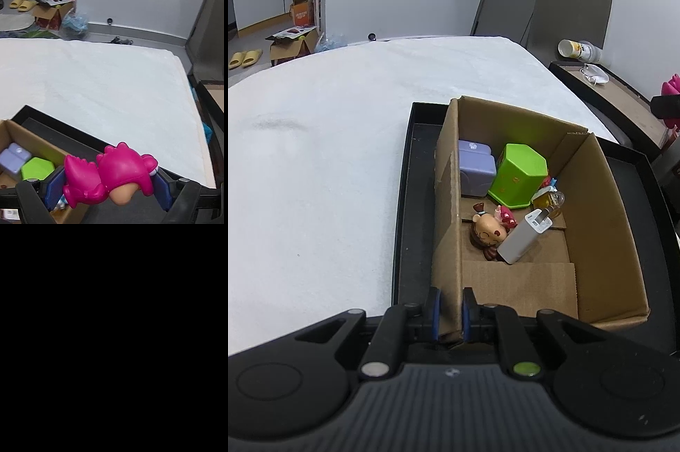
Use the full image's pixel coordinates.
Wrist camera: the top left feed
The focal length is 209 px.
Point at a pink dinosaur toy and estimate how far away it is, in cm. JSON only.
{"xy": [112, 173], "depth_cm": 11.8}
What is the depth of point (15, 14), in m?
1.511
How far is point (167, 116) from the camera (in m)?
0.456
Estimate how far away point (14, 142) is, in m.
0.310
